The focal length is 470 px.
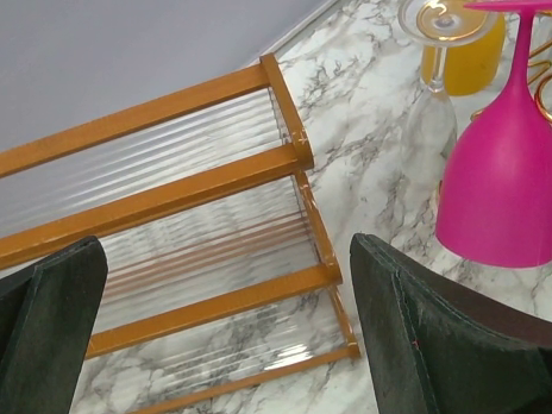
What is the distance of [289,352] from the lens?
0.55 metres

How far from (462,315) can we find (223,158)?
0.28 m

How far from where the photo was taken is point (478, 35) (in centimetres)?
34.2

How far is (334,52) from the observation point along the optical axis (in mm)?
770

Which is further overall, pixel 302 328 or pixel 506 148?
pixel 302 328

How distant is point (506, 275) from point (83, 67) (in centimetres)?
58.1

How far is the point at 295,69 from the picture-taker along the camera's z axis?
76.7 centimetres

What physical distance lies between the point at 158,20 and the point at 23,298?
2.012ft

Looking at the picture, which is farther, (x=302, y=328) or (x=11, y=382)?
(x=302, y=328)

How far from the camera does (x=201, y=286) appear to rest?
1.940 ft

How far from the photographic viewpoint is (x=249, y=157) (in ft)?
1.08

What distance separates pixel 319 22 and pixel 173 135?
0.54 m

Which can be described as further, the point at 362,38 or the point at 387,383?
the point at 362,38

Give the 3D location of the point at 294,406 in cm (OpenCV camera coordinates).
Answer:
(2.0, 21.9, 52.3)

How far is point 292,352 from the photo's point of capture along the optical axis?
55.1 centimetres

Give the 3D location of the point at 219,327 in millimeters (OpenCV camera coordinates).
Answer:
(-70, 149, 579)

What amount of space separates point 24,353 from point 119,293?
562 millimetres

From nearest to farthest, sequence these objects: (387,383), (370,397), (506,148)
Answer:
(387,383) < (506,148) < (370,397)

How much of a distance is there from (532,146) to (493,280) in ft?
0.97

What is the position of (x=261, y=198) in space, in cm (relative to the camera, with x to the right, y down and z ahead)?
(-2.1, -1.2, 62.4)

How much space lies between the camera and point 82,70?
23.36 inches

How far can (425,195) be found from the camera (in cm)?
61.8

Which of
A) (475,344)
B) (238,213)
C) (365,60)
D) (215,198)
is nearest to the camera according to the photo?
(475,344)
